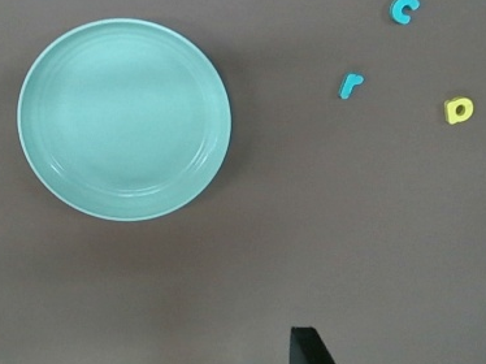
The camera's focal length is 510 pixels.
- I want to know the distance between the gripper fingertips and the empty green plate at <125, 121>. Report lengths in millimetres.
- Approx. 337 millimeters.
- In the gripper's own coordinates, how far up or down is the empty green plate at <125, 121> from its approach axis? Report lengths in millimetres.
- Up: 59 millimeters.
